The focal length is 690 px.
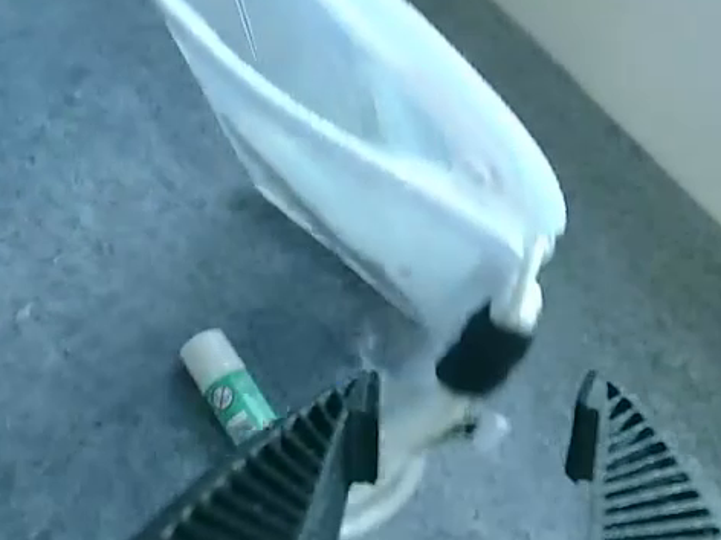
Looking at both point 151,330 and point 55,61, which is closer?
point 151,330

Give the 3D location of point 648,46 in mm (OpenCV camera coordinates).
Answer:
(188, -146, 434)

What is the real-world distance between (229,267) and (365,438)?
0.22 metres

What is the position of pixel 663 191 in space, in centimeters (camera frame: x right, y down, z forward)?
(19.9, -5.2, 43.6)

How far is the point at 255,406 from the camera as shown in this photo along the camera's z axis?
0.921 feet

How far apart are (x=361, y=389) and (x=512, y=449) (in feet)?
0.67

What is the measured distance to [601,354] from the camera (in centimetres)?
34.6

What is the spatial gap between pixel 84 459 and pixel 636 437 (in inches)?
8.70

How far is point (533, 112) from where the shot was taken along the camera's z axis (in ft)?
1.47

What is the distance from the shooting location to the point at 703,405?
0.34m

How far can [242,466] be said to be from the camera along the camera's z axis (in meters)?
0.10

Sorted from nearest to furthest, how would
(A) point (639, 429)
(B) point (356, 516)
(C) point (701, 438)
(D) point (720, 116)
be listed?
1. (A) point (639, 429)
2. (B) point (356, 516)
3. (C) point (701, 438)
4. (D) point (720, 116)

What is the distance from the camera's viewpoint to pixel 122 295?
0.31 metres

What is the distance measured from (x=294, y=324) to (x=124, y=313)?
0.07m

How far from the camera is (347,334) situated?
12.49 inches

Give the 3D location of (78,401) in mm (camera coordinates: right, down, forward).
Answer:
(-107, 50, 277)

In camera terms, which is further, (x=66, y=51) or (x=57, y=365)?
(x=66, y=51)

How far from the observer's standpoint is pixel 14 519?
0.25 m

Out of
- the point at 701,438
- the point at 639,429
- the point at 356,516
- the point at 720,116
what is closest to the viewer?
the point at 639,429

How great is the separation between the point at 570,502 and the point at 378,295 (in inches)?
5.05

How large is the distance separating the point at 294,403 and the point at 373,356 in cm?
4.3

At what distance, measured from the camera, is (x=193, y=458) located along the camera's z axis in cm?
27.3

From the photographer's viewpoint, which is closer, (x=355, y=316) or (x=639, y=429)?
(x=639, y=429)
